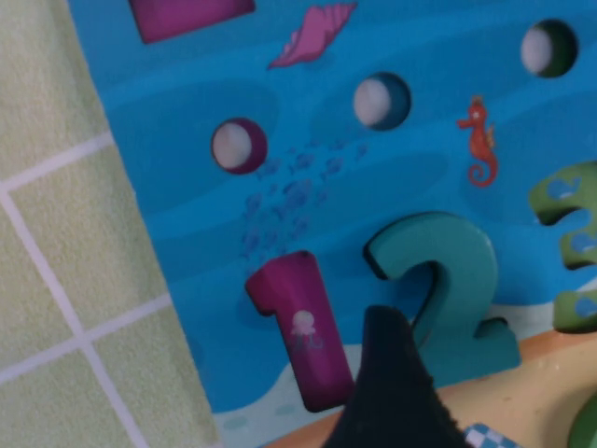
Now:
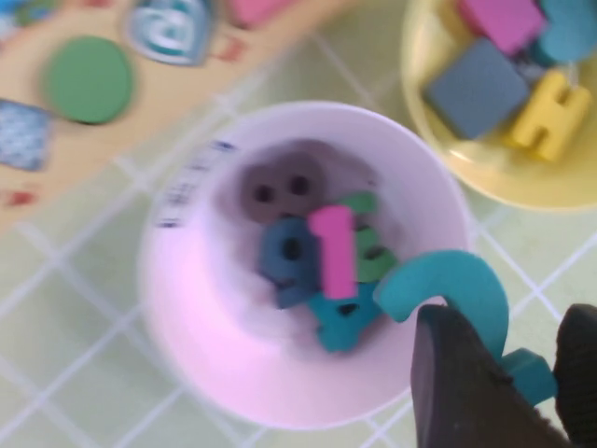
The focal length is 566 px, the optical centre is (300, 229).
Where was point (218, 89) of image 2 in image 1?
out of view
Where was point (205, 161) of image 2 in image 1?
out of view
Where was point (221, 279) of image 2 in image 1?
out of view
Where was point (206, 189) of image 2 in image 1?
out of view
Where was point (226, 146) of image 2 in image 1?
out of view
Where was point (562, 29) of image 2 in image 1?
out of view
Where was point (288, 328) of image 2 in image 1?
out of view
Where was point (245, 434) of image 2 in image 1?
out of view
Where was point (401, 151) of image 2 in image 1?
out of view
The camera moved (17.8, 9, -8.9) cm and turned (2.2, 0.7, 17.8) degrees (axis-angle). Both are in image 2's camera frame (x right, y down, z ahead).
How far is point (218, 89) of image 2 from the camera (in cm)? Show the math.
Match in image 1: out of view, so can't triangulate
Estimated depth ≈ 23.8 cm
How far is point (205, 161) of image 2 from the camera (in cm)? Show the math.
Match in image 1: out of view, so can't triangulate
Estimated depth ≈ 20.7 cm
